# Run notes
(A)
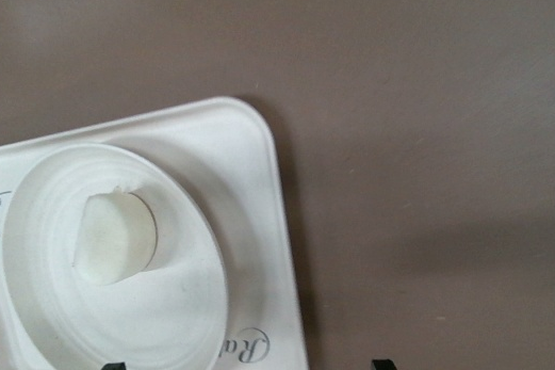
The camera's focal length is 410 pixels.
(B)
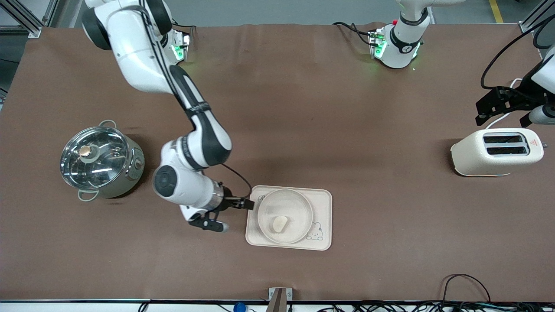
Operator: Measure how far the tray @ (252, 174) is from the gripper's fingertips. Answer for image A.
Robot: Something like 131 mm.
